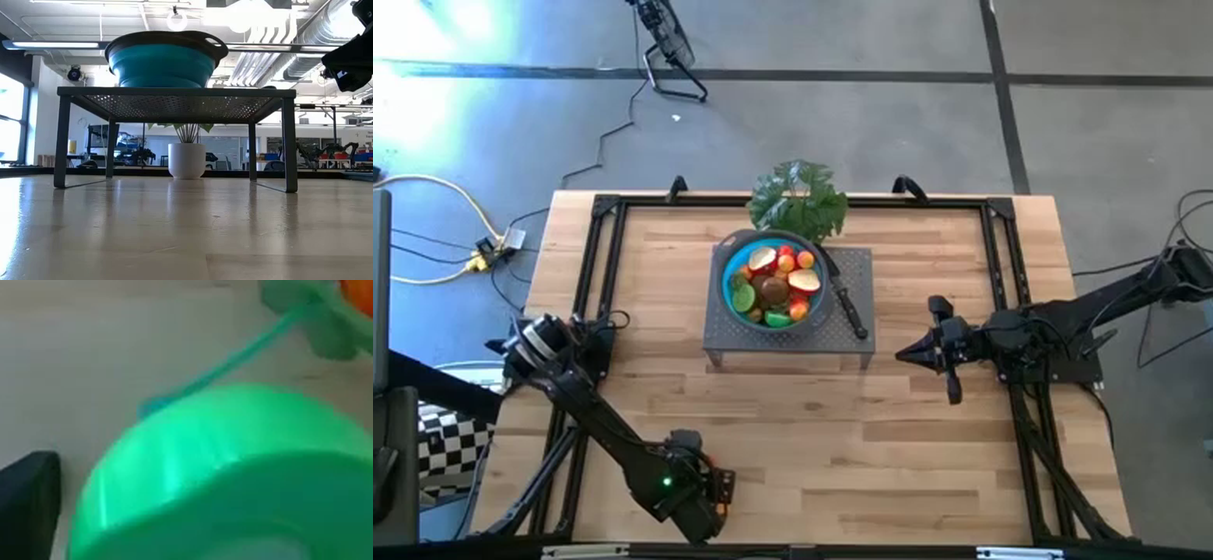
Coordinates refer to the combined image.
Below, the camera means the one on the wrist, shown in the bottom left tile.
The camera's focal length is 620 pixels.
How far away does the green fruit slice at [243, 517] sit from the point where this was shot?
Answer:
about 8.9 centimetres
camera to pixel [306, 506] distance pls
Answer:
about 8.9 centimetres
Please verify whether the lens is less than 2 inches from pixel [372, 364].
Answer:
no
